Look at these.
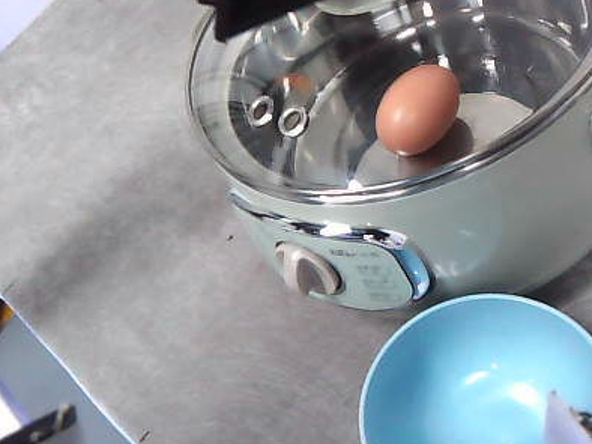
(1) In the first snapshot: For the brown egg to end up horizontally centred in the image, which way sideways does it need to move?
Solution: left
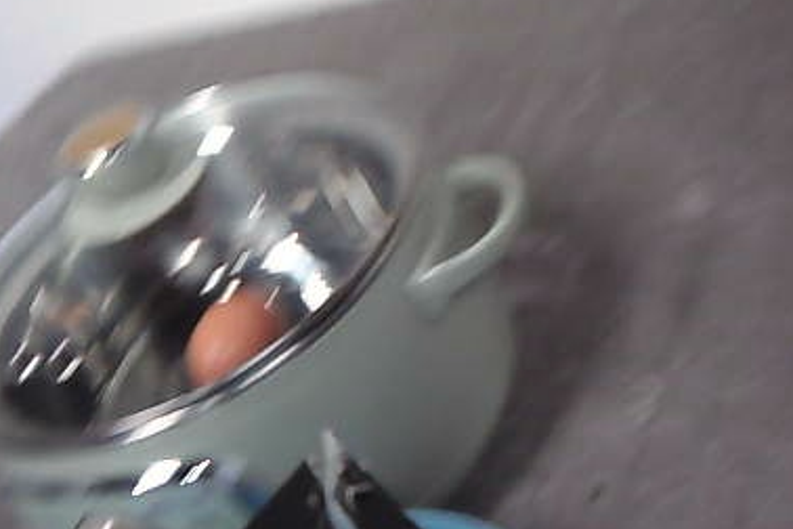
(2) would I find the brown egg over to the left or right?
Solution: left
